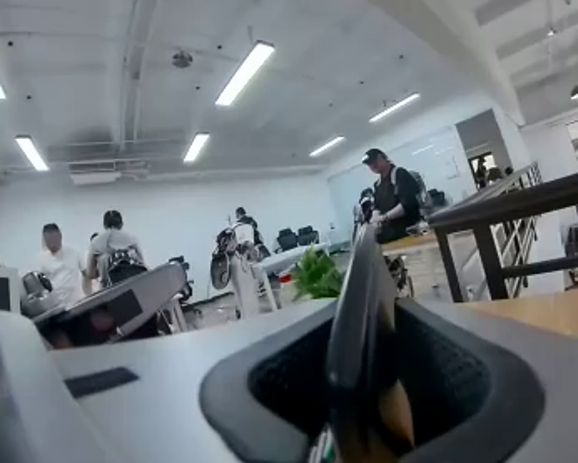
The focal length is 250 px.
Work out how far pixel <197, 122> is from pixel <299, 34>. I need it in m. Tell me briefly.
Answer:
The distance is about 3.21 m.
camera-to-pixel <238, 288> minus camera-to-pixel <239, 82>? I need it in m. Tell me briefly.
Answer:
About 1.02 m further away.
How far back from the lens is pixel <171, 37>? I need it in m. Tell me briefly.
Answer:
2.80 m from the camera.
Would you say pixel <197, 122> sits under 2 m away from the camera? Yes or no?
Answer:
No.
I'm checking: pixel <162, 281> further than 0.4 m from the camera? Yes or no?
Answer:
No.
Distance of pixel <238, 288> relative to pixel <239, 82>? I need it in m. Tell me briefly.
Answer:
That's roughly 2.73 m.
